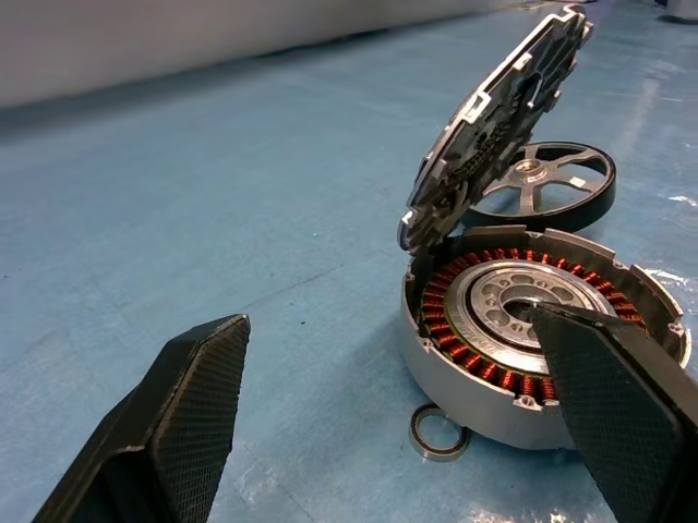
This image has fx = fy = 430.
Give the 3D distance separating the surface at (135, 319) and the lid near (497, 120). Measure in inches.
Answer:
6.8in
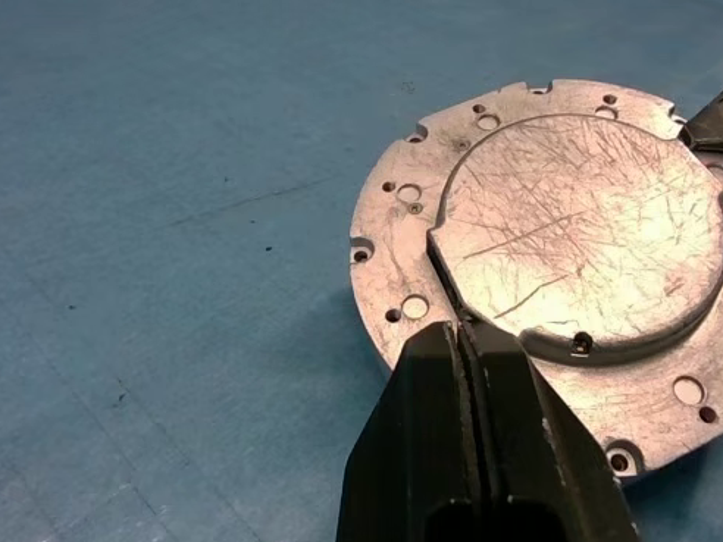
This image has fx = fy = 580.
Give the 3D distance separating the surface at (482, 388) and the lid near (584, 237). Measure in inches.
Answer:
2.1in
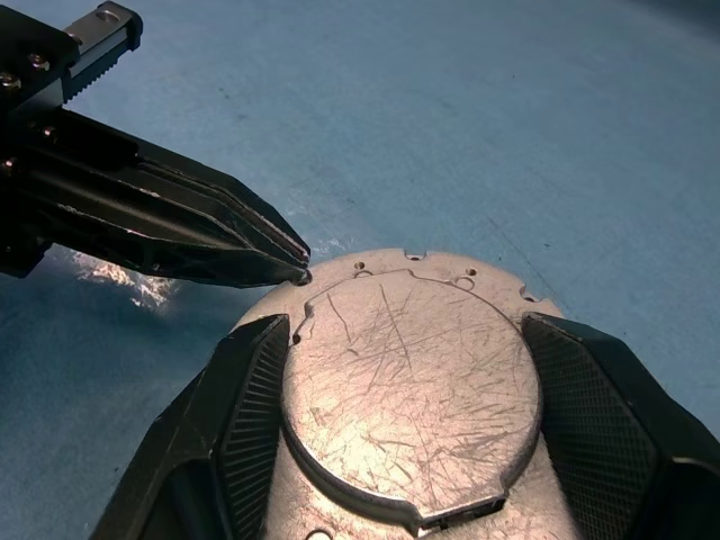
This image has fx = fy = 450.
Give the 3D distance separating the surface at (308, 63) and the lid near (412, 388). Measure in inches.
Answer:
9.1in
